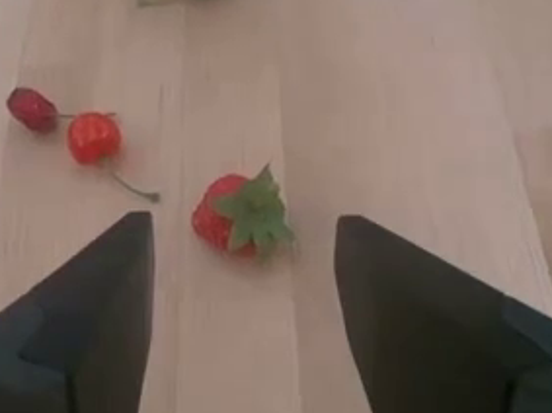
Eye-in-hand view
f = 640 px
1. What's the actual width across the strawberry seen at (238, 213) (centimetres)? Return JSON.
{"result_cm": 3.7}
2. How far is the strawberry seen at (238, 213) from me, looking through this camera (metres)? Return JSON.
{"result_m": 0.242}
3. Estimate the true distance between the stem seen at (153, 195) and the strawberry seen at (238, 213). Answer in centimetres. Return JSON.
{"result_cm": 5.7}
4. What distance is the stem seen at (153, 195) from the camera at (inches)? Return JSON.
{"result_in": 11.3}
